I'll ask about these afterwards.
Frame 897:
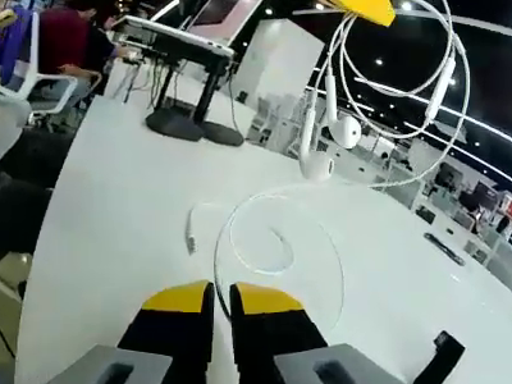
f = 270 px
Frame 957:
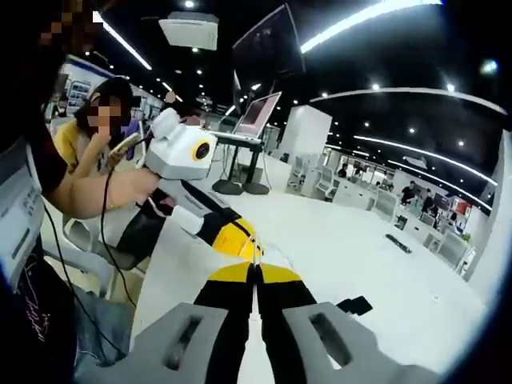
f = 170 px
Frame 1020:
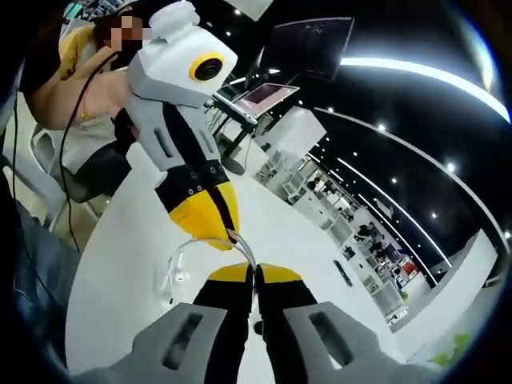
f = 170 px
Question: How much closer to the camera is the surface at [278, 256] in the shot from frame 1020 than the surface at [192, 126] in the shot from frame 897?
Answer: 3 in.

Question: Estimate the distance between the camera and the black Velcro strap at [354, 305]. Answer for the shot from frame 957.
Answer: 7 in.

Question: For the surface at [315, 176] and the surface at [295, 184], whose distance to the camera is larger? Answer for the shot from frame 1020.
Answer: The surface at [315, 176].

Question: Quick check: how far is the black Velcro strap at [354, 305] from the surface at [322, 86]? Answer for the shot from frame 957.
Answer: 175 in.

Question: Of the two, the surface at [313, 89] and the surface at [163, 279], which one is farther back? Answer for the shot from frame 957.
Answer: The surface at [313, 89].

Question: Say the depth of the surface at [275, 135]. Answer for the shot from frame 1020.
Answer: 192 in.

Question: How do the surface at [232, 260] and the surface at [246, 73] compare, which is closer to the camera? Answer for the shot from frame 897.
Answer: The surface at [232, 260].

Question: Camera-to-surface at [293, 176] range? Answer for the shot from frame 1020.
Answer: 150 in.

